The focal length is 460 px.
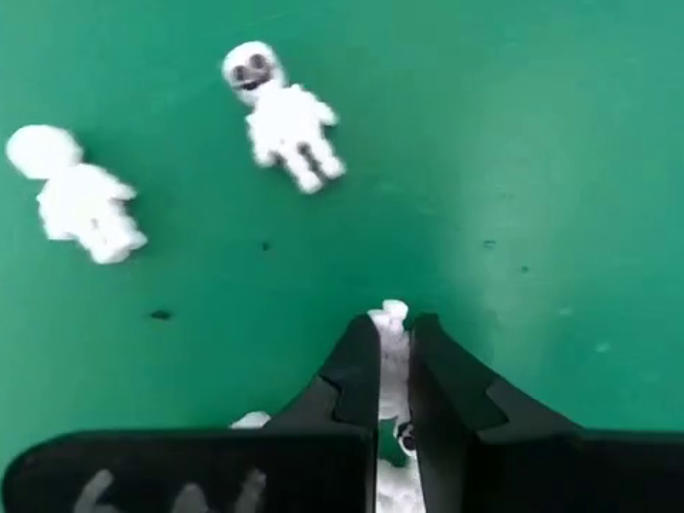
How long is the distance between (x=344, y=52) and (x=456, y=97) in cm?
2.7

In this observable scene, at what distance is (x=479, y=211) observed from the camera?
10.5 cm

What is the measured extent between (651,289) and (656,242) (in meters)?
0.01

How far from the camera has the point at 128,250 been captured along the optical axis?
4.08 inches

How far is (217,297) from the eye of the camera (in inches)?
4.17

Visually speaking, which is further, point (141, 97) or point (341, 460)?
point (141, 97)

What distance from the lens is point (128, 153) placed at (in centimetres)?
10.4

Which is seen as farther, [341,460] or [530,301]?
[530,301]

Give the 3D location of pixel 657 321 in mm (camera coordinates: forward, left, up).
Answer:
(107, -74, -15)

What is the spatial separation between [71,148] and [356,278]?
6.9 centimetres

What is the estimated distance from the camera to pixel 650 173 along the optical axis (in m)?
0.11

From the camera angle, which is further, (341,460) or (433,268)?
(433,268)

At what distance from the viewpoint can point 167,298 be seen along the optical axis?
0.11 meters

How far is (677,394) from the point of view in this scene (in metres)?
0.11

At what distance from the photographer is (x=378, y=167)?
0.10 meters

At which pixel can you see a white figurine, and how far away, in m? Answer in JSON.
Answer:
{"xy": [389, 317], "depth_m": 0.101}

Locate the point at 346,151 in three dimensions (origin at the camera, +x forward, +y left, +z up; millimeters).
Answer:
(104, -1, 23)

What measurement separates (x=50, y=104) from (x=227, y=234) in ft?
0.16
